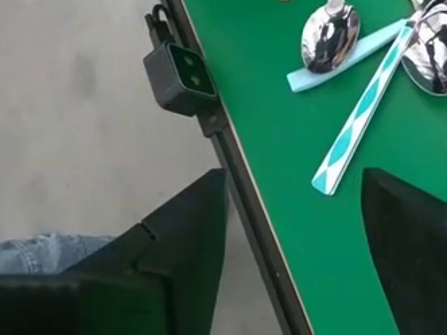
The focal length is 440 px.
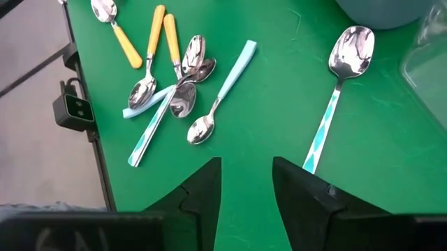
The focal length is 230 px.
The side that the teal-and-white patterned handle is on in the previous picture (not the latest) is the right.
